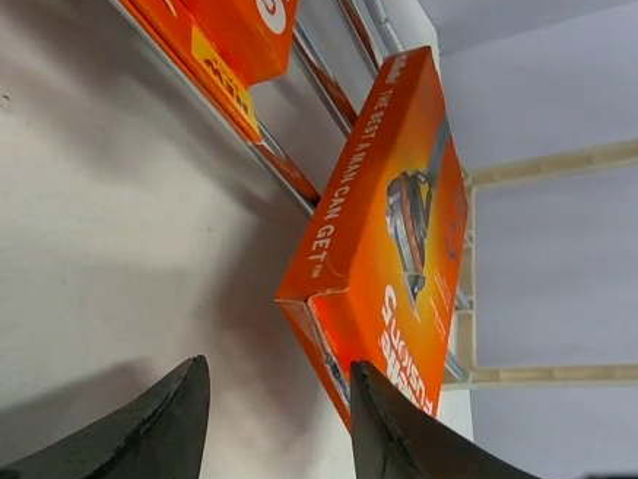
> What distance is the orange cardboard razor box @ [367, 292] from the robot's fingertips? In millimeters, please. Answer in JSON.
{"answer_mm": 43}
